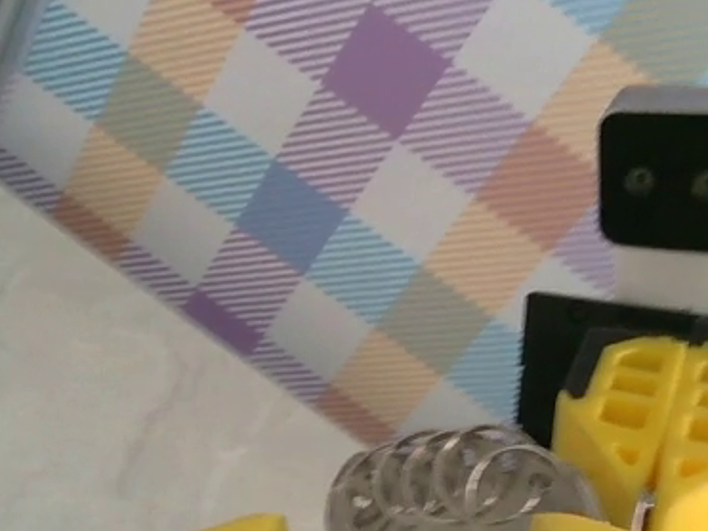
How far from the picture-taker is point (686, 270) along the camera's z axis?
20.7 cm

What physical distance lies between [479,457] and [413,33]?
0.55 meters

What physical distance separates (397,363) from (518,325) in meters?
0.13

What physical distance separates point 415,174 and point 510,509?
1.829 feet

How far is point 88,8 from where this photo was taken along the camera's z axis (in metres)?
0.73

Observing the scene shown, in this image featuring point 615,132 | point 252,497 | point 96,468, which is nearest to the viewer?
point 615,132

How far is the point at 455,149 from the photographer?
0.68m

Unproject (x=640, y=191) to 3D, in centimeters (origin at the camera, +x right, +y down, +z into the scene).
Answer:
(7.9, -2.0, 20.1)

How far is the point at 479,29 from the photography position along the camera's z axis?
0.64 m

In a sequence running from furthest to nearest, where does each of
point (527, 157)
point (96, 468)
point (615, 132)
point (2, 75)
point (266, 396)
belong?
point (2, 75)
point (266, 396)
point (527, 157)
point (96, 468)
point (615, 132)

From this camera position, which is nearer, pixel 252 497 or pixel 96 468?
pixel 96 468

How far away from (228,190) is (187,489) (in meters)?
0.30

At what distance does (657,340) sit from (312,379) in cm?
64.8

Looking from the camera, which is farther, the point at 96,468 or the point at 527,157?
the point at 527,157

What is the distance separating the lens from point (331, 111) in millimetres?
702

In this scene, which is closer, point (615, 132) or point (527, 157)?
point (615, 132)

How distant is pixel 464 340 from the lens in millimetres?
750

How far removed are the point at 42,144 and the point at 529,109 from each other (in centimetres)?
50.3

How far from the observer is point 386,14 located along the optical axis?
65.4 centimetres

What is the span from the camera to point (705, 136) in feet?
0.61

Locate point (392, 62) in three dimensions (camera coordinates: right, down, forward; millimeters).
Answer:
(35, -181, 669)

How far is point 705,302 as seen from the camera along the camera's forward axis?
0.680 feet

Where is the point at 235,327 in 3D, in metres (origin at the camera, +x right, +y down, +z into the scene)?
(-0.126, 0.067, 0.821)
